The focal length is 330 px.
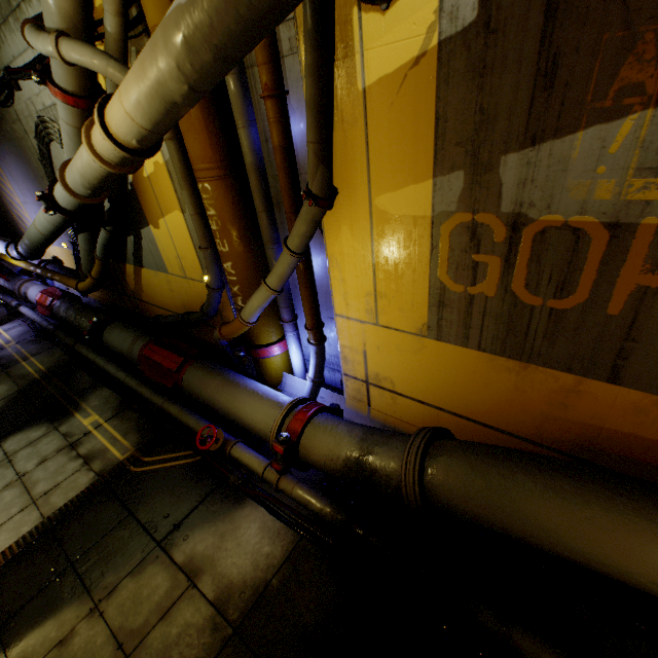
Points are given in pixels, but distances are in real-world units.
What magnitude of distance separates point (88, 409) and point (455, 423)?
22.5ft

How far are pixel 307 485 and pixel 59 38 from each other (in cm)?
611

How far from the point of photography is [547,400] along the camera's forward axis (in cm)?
334

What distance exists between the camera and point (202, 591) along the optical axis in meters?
3.66

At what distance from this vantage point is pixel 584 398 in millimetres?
3111

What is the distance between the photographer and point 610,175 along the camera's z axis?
7.41ft

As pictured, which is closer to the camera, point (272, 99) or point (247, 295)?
point (272, 99)

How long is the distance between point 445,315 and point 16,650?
18.7ft

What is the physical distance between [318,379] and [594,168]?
169 inches

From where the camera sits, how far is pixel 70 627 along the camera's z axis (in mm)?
3527

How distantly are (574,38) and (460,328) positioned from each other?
233cm

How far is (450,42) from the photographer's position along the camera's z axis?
241 cm

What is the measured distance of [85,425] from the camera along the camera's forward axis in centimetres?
620

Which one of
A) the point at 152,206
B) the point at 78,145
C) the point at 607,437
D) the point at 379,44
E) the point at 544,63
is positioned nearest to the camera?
the point at 544,63

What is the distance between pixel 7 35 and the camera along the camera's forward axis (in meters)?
6.03

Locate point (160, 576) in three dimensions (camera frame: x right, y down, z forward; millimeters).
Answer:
(-1963, 2887, 3842)

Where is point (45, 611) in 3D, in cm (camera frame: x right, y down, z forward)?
(-317, 316, 369)

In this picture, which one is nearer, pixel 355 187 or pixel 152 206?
pixel 355 187

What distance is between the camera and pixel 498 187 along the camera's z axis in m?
2.68

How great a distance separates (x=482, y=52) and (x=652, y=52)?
96cm

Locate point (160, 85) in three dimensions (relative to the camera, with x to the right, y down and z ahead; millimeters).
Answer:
(-1371, -1983, 2684)

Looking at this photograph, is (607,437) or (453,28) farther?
(607,437)

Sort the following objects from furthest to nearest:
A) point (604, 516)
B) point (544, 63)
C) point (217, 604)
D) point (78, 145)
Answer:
1. point (78, 145)
2. point (217, 604)
3. point (604, 516)
4. point (544, 63)
